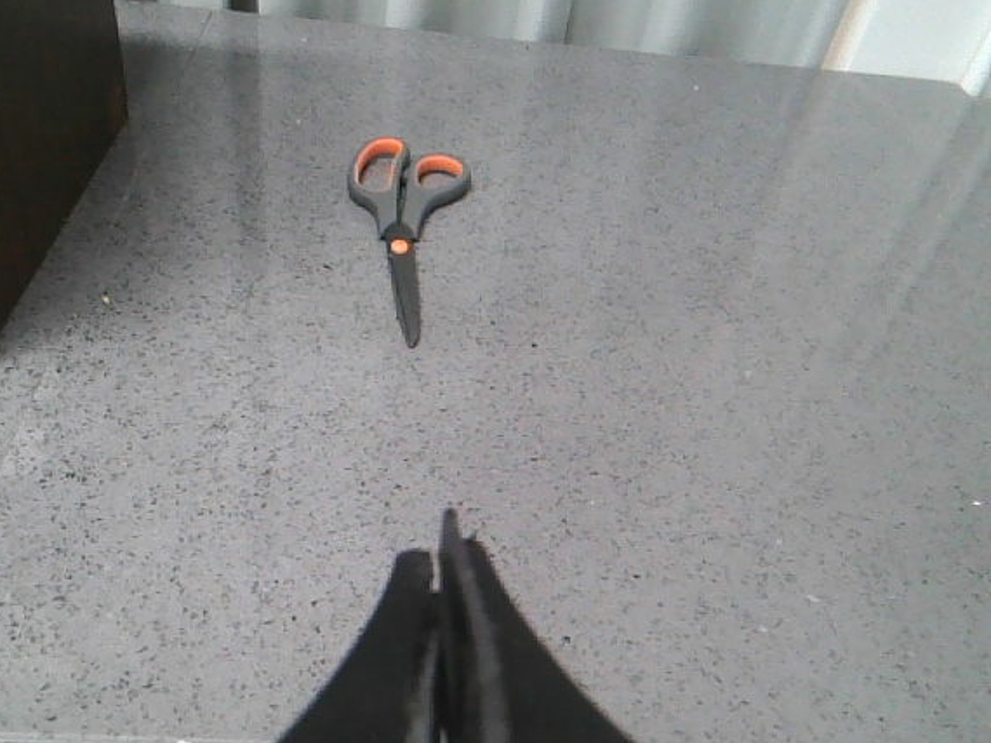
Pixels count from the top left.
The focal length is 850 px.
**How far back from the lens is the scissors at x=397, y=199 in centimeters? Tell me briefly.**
Maybe 52.7 cm.

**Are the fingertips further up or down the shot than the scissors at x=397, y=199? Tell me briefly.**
In the shot, the fingertips appear further down.

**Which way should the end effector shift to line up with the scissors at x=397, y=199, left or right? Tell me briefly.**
Left!

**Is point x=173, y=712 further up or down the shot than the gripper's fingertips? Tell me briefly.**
In the shot, point x=173, y=712 appears further down.

